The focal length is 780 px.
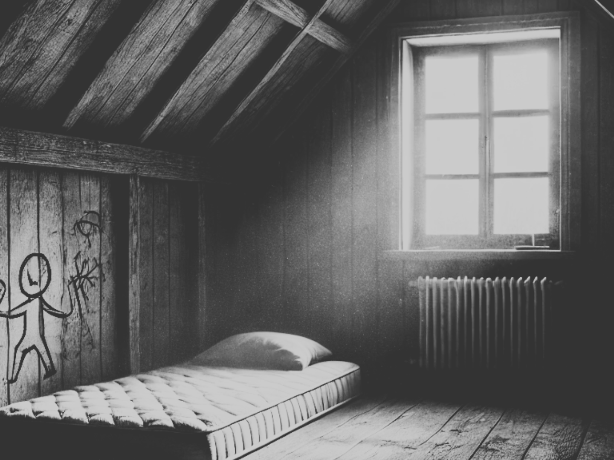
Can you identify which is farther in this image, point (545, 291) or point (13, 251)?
point (545, 291)

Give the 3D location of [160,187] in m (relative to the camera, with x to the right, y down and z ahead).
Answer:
(-0.92, -0.27, 4.88)

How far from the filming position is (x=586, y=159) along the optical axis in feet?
16.2

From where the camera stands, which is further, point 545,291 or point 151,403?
point 545,291

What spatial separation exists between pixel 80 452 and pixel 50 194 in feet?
4.60

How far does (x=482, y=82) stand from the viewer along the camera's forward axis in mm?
5265

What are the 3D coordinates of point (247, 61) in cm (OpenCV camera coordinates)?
(-36, -101, 466)

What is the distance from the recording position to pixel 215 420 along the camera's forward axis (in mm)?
3320

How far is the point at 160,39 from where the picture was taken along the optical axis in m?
3.95

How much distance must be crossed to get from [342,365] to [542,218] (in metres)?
1.62

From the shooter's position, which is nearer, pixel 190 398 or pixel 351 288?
pixel 190 398

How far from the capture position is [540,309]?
488cm

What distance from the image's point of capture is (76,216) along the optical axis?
420cm

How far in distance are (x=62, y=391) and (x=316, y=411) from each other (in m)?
1.32

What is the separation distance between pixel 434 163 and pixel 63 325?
2682 millimetres

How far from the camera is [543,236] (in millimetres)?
5092

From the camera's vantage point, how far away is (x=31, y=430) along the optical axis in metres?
3.31

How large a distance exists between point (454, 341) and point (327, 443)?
5.44 ft

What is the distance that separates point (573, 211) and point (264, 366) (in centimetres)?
215

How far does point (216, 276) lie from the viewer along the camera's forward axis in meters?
5.52

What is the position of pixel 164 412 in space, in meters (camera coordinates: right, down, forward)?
(-0.62, 0.80, 3.40)
